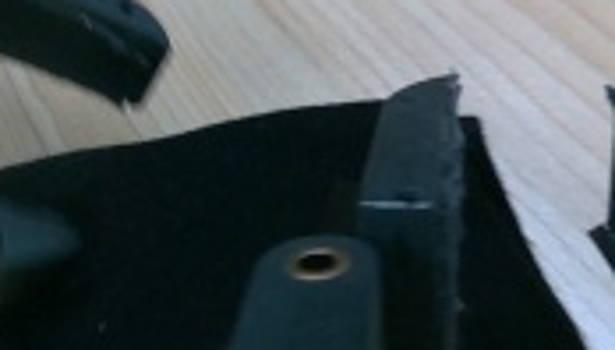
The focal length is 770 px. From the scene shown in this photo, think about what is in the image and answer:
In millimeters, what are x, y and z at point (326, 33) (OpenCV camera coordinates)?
(6, -41, 222)

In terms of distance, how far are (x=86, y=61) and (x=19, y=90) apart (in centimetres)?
9.1

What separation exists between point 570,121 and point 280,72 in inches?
3.23

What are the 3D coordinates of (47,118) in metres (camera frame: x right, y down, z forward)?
(-0.071, -0.017, 0.236)

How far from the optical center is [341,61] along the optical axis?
214 mm

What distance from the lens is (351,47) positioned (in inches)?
8.51

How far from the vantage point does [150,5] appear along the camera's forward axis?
25.2 cm

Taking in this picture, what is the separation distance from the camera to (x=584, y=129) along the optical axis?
177 mm

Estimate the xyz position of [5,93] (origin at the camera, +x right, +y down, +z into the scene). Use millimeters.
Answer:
(-86, -25, 247)

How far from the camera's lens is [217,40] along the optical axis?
0.23 metres

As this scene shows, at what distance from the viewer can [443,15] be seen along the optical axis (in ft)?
0.70

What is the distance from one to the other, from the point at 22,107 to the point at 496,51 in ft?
0.45

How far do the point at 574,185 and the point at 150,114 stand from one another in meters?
0.12

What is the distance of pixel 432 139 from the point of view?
7.9cm

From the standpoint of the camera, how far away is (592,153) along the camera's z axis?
172 mm

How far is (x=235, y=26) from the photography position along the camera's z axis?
235mm
